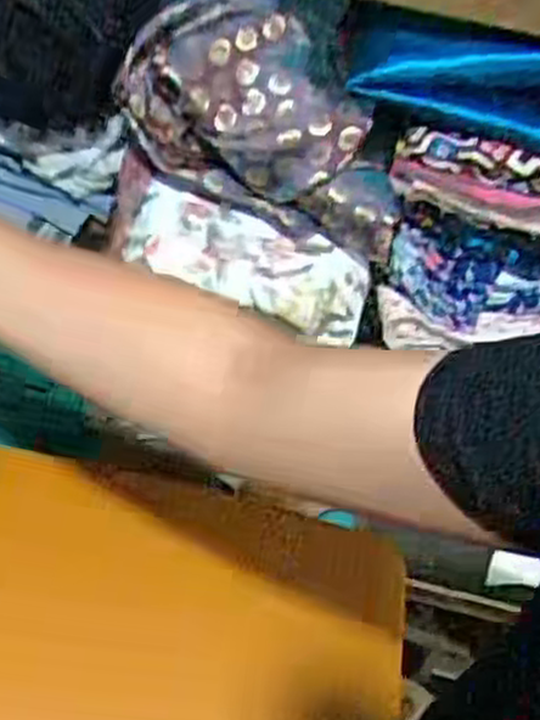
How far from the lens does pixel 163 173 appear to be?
0.70 m

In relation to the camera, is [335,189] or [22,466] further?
[22,466]

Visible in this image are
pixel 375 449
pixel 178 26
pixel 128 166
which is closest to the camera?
pixel 375 449

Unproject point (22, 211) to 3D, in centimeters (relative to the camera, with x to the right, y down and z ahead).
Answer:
(-21.9, -12.9, 77.8)

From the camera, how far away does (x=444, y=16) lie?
2.170 feet

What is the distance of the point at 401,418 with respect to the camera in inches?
13.64

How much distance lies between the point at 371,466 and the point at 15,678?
51.6 cm

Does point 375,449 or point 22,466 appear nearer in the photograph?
point 375,449

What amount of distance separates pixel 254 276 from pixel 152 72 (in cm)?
16.0

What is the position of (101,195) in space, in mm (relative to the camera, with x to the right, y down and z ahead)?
(-148, -141, 777)

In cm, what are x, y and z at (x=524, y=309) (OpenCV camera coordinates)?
(21.0, -3.9, 74.9)

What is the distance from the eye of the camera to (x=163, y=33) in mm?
654

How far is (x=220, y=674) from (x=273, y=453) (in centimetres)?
42.8

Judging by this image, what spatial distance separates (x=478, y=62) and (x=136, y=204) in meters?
0.27

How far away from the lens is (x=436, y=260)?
72.0 centimetres

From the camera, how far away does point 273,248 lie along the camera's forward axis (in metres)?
0.70

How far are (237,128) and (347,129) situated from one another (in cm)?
7.9

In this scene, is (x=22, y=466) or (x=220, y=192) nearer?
(x=220, y=192)

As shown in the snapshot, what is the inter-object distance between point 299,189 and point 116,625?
0.41 meters

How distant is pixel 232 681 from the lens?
0.75 meters

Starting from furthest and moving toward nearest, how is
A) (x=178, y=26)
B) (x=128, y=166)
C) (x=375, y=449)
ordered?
(x=128, y=166)
(x=178, y=26)
(x=375, y=449)

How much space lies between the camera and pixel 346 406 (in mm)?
368

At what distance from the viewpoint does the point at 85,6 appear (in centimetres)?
67.6
